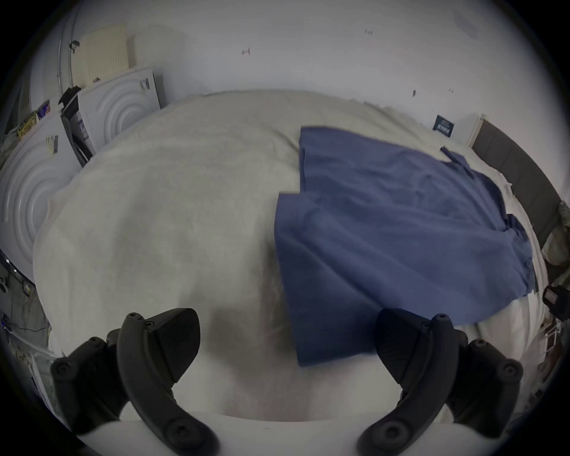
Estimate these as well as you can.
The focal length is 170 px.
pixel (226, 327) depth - 97 millimeters.
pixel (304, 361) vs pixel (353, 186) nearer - Pixel (304, 361).
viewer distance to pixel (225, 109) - 391 millimeters.
